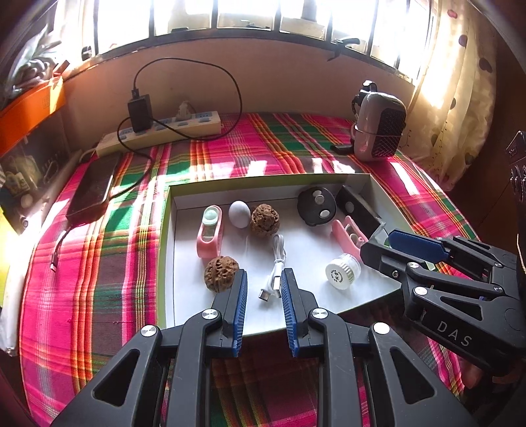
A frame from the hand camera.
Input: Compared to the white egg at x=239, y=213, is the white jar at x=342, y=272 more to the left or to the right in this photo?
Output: right
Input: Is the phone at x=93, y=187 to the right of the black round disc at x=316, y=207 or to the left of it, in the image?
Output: left
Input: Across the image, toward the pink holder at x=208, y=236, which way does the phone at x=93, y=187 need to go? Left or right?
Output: right
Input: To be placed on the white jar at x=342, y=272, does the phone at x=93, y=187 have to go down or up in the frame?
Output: down
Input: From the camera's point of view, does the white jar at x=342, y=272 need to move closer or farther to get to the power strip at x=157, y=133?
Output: farther
